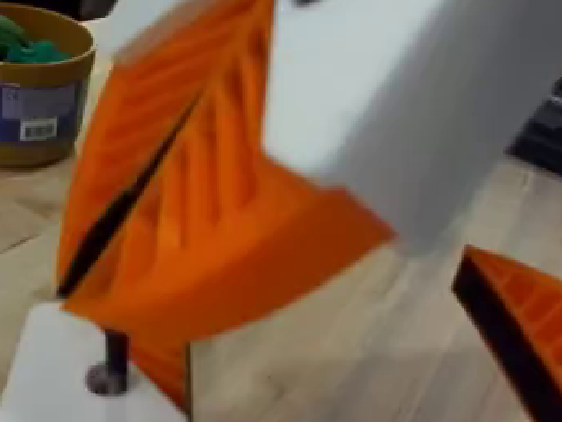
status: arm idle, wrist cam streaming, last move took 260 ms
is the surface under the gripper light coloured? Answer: Yes, it's a pale wood-look surface.
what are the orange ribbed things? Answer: gripper fingers
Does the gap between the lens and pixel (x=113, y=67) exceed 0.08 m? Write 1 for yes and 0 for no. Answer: 1
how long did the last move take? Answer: The last move took 260 ms.
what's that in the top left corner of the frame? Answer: It's a round tub with a label and barcode on its side.
